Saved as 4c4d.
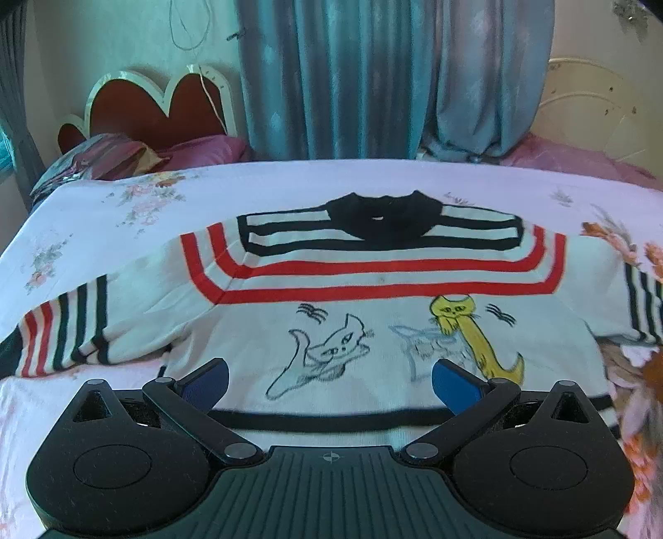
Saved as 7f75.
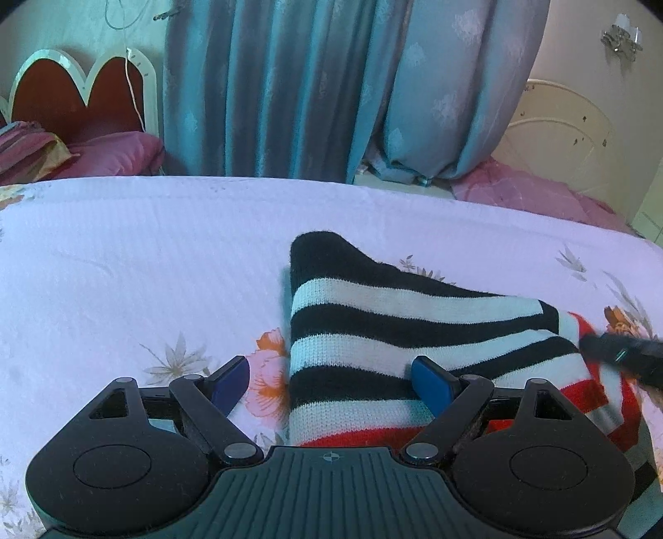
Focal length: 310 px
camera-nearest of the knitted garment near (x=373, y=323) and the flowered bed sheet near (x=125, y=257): knitted garment
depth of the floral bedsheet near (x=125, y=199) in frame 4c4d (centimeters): 47.2
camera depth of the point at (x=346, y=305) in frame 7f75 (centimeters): 15.2
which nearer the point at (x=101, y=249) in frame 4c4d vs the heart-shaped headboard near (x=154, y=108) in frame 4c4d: point at (x=101, y=249) in frame 4c4d
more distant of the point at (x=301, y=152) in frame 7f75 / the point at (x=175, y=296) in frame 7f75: point at (x=301, y=152) in frame 7f75
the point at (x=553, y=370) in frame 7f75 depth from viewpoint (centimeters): 13.5
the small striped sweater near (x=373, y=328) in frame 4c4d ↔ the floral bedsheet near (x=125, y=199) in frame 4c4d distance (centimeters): 51.2
